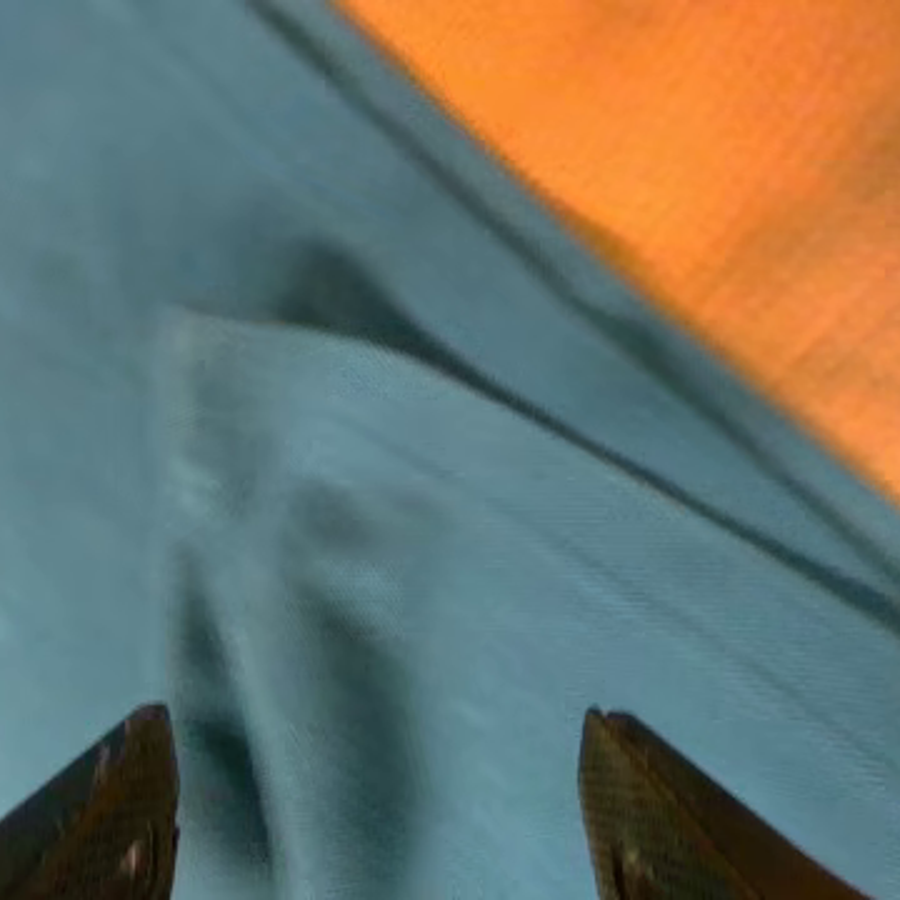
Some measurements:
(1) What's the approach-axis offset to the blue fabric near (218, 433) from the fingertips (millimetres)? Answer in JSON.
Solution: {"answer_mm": 96}
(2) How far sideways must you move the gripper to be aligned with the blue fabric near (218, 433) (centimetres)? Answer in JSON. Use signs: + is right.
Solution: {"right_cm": -4.1}
